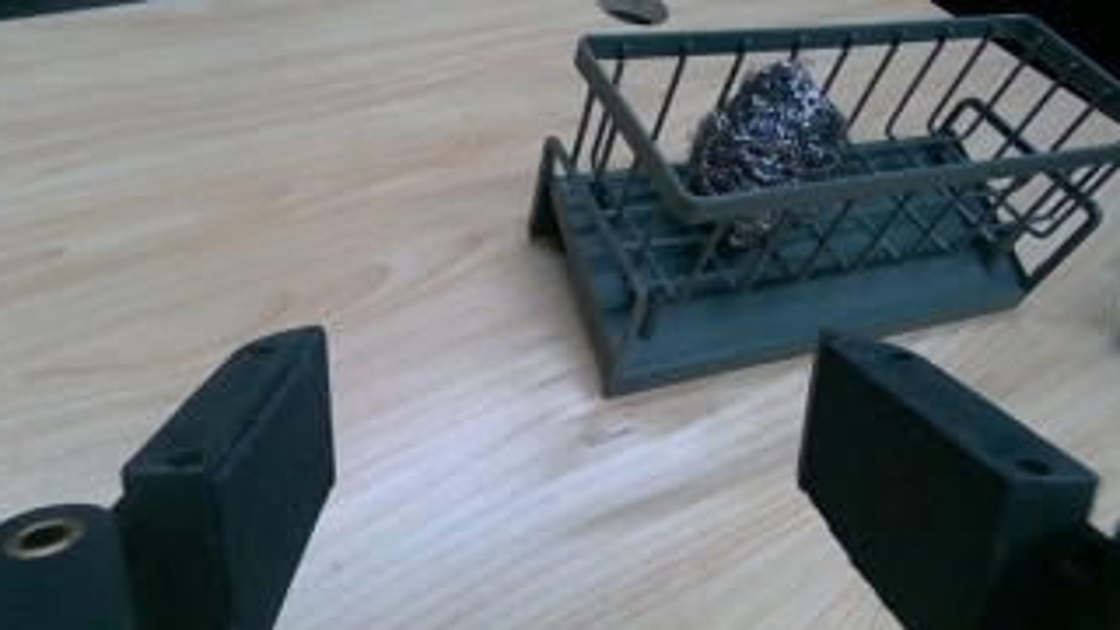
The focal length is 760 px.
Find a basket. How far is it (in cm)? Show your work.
Location: (911, 239)
Endpoints: (821, 31), (888, 331)
Size in pixels = sqrt((888 - 821)^2 + (331 - 31)^2) = 307 px
Actual size ≈ 13.3 cm
Depth = focal length * actual size / size in pixels = 760 * 13.3 / 307 = 32.9 cm
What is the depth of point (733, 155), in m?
0.275
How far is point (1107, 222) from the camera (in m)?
0.432
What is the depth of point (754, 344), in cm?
31.5
